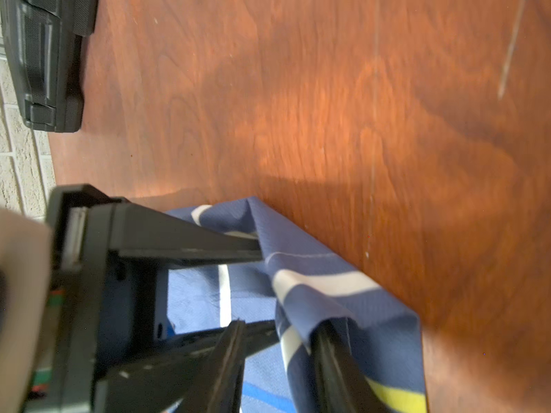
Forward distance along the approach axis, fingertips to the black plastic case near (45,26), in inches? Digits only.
10.0
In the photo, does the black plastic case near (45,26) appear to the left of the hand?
yes
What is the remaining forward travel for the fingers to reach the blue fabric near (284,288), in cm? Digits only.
0.7
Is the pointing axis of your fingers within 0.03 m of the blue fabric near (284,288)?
yes
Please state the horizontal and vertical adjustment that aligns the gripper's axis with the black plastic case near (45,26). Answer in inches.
10.8 to the left; 5.5 up
